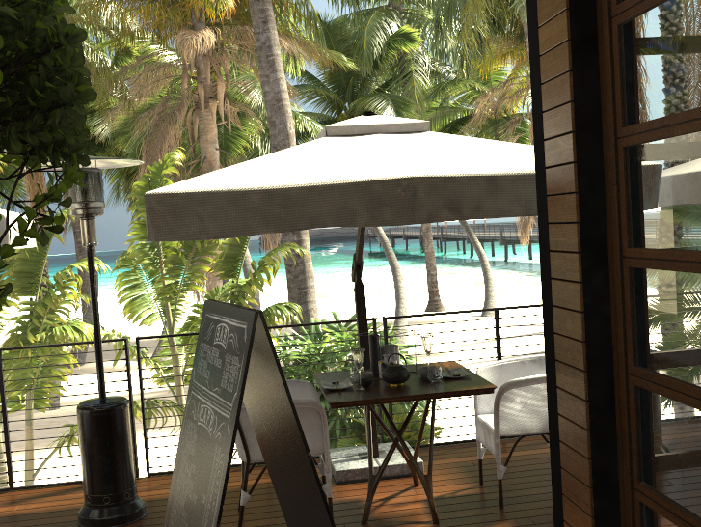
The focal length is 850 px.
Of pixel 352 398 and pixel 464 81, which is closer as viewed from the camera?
pixel 352 398

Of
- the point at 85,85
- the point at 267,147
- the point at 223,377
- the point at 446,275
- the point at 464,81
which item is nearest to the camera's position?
the point at 85,85

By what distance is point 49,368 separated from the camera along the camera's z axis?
1032 cm

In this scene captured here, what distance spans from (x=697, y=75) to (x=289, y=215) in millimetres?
1802

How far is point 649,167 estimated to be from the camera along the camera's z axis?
3012 mm

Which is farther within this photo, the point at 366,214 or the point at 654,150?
the point at 366,214

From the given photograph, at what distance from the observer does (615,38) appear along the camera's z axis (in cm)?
318

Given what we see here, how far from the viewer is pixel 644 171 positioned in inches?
120

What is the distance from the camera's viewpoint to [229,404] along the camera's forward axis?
3.15 metres

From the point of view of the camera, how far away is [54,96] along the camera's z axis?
3.69 feet

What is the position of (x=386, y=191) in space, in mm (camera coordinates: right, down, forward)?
(161, -322, 3842)

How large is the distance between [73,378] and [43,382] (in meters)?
13.7

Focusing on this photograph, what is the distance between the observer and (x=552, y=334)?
367cm

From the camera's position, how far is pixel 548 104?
11.6 feet

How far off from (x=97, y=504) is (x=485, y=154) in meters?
3.02

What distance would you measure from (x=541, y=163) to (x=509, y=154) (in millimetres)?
598

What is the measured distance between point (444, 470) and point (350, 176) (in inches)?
102

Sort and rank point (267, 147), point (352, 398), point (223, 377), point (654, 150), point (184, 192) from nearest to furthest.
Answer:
point (654, 150) < point (223, 377) < point (184, 192) < point (352, 398) < point (267, 147)

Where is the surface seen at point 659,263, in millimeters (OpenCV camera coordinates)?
(1080, 2, 2968)

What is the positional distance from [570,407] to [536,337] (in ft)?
74.6

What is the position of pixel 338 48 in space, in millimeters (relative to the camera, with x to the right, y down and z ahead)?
(-422, -7936, 31771)

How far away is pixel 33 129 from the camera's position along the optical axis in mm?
1118

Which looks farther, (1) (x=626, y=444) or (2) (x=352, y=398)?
(2) (x=352, y=398)
